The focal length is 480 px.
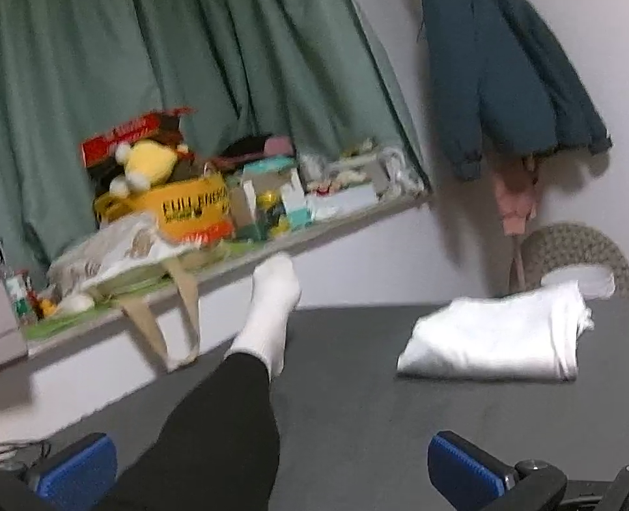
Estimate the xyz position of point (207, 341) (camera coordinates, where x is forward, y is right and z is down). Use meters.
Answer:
(0.885, -0.202, 0.161)

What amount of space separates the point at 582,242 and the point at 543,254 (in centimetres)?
16.0

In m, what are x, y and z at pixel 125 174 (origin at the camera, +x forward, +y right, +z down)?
(1.242, -0.509, -0.232)

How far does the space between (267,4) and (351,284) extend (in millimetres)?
1023

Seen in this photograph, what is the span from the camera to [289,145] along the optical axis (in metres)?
1.745

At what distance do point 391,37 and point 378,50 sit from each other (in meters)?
0.142

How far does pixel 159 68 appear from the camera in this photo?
156.7 centimetres

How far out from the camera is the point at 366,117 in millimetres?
1444

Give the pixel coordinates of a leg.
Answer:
(213, 457)

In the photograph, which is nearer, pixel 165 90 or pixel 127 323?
pixel 127 323

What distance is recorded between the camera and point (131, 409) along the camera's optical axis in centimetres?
68.7

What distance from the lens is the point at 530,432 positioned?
14.52 inches

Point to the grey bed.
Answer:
(493, 444)

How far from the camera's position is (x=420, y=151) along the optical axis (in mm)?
1491

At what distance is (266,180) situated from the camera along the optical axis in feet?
3.828

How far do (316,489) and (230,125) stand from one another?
63.78 inches

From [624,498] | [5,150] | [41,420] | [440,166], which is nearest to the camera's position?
[624,498]

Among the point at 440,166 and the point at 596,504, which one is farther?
the point at 440,166

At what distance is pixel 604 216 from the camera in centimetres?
148.8
